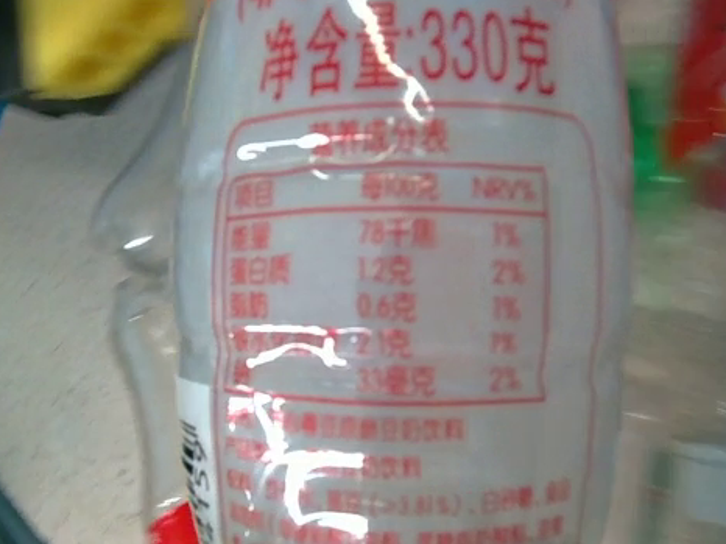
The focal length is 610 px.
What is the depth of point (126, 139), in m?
0.42
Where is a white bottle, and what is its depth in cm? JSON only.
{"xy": [404, 360], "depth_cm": 5.2}
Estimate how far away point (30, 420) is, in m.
0.41
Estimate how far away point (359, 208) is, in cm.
5.2
